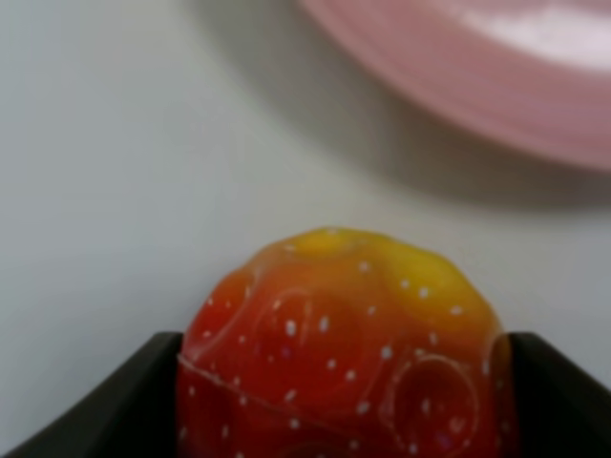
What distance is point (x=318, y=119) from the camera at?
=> about 16.0 cm
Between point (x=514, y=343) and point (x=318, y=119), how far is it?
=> about 7.8 cm
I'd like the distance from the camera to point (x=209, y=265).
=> about 16.2 cm
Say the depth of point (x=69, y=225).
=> about 16.5 cm
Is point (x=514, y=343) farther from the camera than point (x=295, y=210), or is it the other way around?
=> point (x=295, y=210)
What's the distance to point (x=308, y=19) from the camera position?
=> about 15.5 cm
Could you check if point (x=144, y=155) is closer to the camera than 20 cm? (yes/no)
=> yes
